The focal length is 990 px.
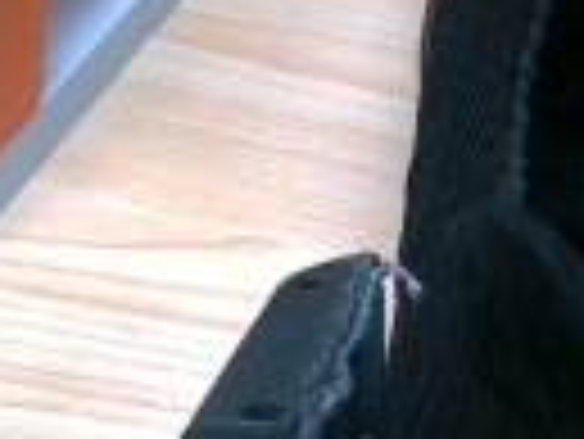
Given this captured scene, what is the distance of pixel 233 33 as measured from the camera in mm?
272

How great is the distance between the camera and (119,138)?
0.249 m

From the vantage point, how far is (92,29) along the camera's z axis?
0.849 feet

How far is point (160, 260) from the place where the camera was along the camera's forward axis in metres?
0.224

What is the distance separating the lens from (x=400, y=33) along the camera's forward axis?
26.7cm

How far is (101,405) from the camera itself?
201 mm

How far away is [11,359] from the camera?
0.210m

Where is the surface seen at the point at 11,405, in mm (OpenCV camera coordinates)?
(-52, 36, 203)

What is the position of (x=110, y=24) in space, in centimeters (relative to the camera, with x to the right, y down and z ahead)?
(-4.2, -4.7, 25.9)

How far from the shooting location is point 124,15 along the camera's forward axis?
10.30 inches

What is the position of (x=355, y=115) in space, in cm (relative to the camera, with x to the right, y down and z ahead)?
(1.7, -2.5, 24.8)

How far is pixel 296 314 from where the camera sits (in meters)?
0.095
